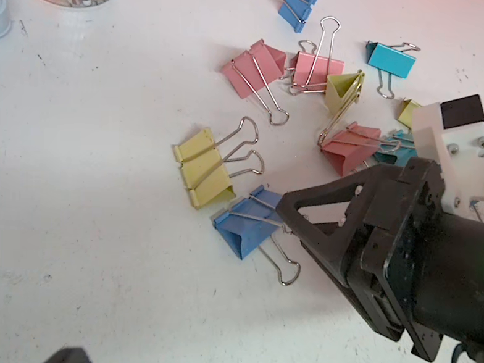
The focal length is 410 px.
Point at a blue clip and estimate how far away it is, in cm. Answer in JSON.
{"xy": [246, 229], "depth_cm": 29.7}
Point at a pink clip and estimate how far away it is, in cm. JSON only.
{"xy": [262, 57], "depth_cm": 35.1}
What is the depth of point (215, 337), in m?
0.269
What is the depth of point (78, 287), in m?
0.255
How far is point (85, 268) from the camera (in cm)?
26.2
